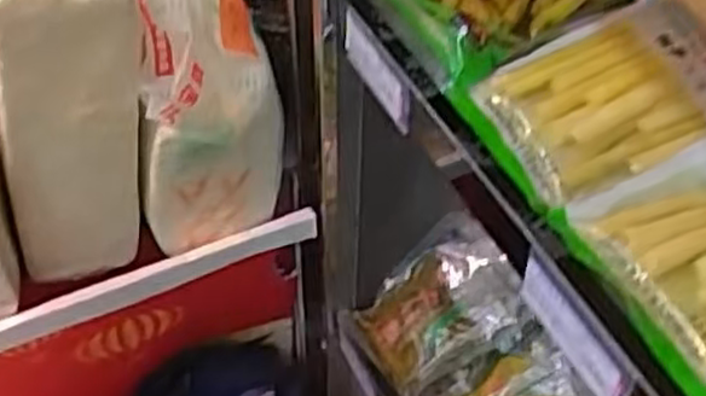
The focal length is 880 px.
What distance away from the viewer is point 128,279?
861 mm

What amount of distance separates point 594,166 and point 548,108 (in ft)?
0.169

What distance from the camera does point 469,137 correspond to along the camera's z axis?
1.976 feet

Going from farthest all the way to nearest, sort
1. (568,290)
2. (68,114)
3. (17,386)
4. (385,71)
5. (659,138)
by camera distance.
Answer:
(17,386) → (68,114) → (385,71) → (659,138) → (568,290)

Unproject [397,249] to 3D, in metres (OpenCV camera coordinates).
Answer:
(0.051, 0.061, 1.055)

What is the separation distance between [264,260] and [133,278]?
5.85 inches

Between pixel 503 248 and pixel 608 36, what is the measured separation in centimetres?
41.3

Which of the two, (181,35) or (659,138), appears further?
(181,35)

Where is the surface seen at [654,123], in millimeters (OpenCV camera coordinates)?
(192, -47, 591)

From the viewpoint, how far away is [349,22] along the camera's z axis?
2.247 ft

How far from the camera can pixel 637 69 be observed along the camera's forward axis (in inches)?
24.07

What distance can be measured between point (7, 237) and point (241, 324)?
1.147 ft

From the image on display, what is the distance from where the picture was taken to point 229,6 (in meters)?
0.895

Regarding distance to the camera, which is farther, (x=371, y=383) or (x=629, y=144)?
(x=371, y=383)

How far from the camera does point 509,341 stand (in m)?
1.003

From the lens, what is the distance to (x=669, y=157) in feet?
1.893

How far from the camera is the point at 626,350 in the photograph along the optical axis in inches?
20.09

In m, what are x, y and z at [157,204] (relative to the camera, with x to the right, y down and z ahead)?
(-0.191, 0.006, 0.846)

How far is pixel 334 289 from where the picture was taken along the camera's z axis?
1114mm

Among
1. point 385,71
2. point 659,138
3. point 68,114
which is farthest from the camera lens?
point 68,114

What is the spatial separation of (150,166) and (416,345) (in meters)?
0.374

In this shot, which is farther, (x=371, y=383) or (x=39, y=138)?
(x=371, y=383)

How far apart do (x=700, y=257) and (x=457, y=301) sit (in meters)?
0.483
